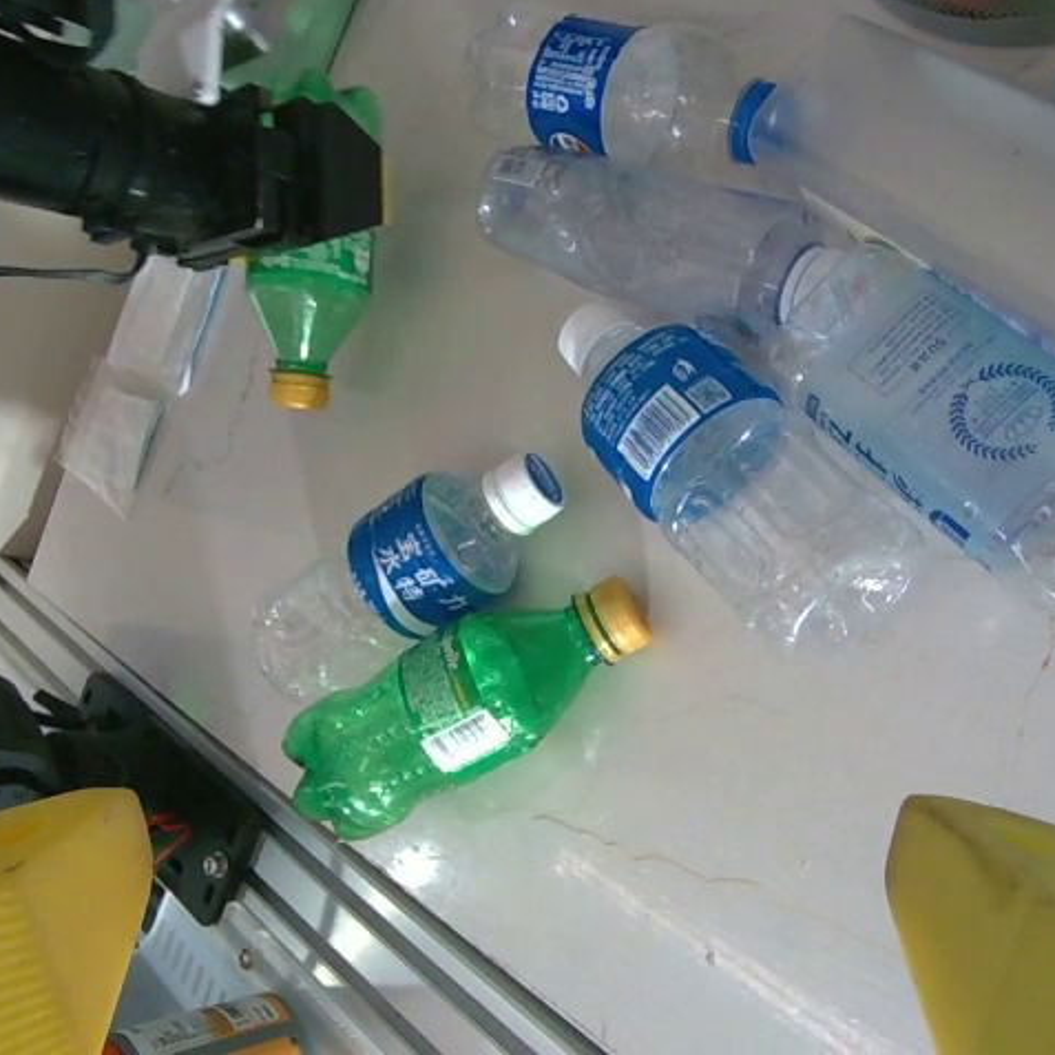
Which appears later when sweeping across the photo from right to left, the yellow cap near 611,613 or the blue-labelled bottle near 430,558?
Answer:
The blue-labelled bottle
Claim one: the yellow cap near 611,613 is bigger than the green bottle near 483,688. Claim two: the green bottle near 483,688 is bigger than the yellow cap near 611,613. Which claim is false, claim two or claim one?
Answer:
Claim one
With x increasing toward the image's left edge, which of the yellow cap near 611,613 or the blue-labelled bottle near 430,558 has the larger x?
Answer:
The blue-labelled bottle
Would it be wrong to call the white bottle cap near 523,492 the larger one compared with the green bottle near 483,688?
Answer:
Yes
